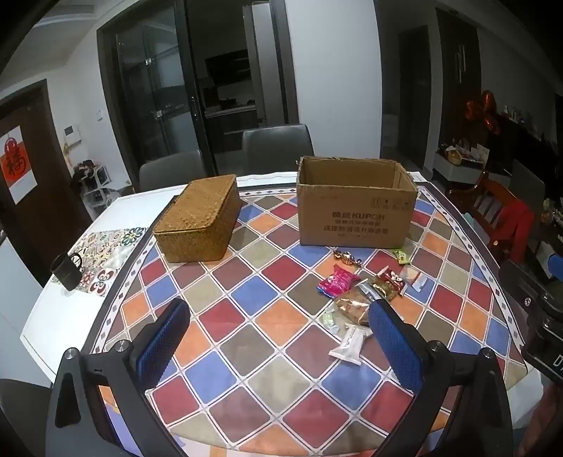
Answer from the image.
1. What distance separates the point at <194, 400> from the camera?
240 mm
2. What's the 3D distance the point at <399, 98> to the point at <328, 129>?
2539 mm
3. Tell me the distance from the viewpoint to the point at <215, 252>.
458 mm
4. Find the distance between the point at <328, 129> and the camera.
1345 mm
